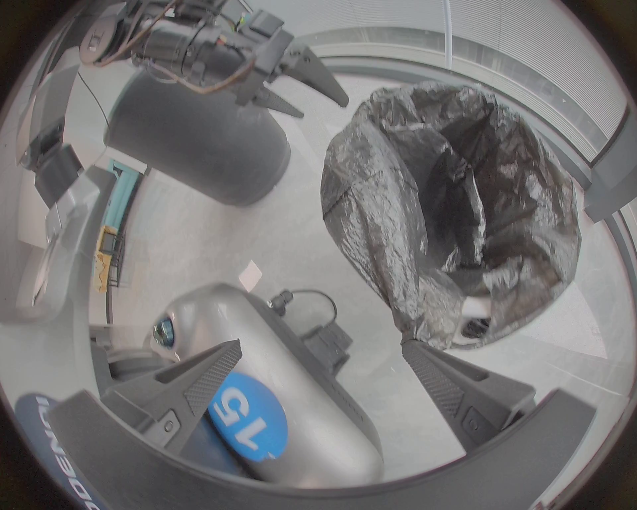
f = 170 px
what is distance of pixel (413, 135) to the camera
174mm.
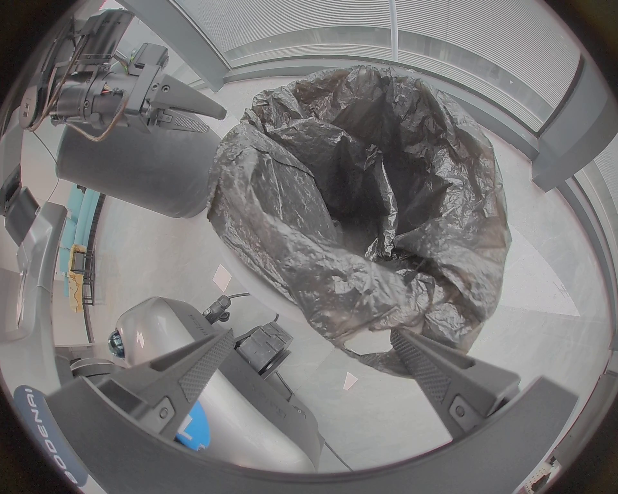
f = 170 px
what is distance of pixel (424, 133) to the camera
145mm.
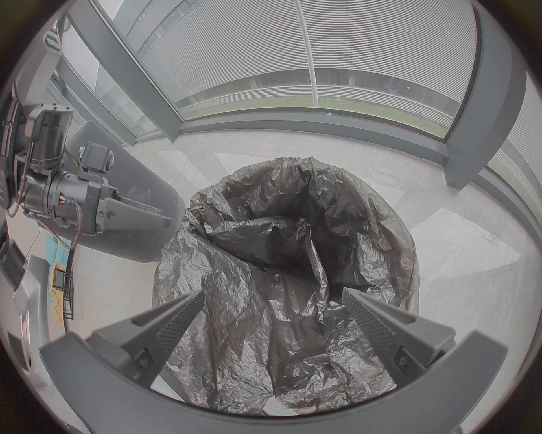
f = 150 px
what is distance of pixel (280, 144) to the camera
516mm.
